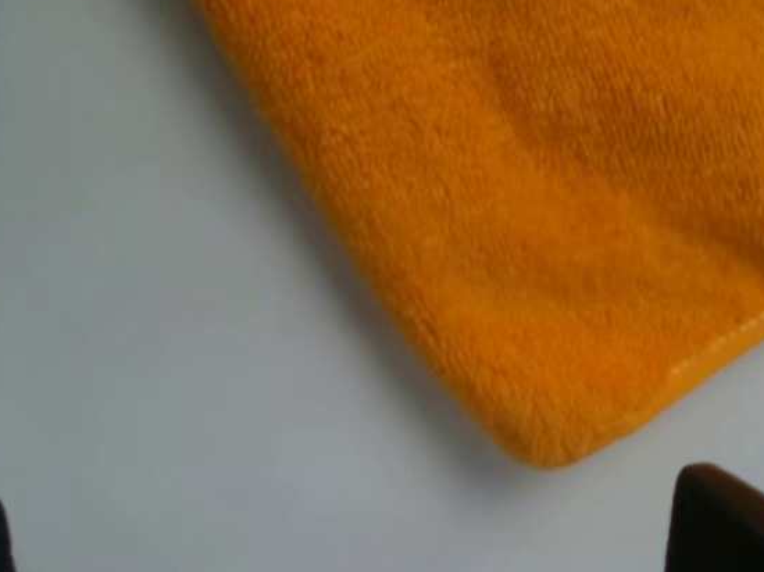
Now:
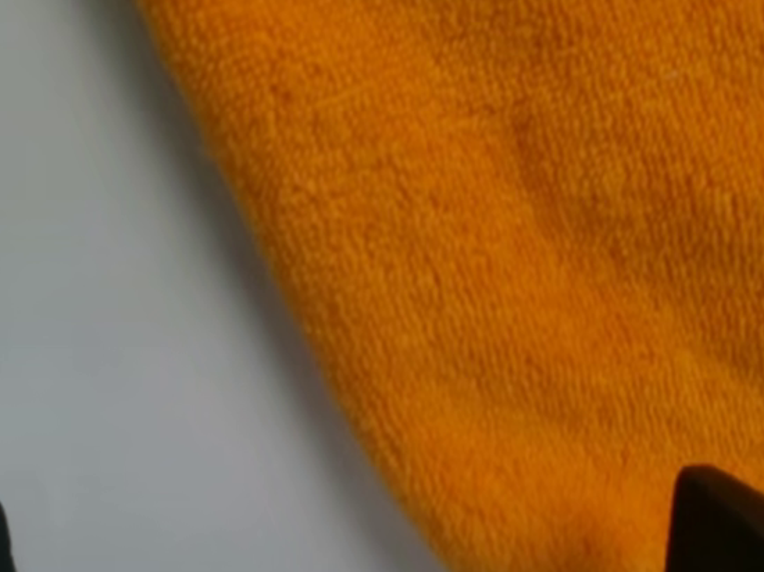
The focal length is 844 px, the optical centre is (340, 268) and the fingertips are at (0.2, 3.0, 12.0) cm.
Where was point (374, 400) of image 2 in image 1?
[412, 293]
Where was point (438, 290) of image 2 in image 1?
[449, 200]
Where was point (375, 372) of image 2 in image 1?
[409, 270]
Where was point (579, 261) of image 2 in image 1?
[553, 164]
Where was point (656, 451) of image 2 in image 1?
[632, 308]
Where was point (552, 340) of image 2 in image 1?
[540, 229]
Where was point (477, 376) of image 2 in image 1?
[486, 265]
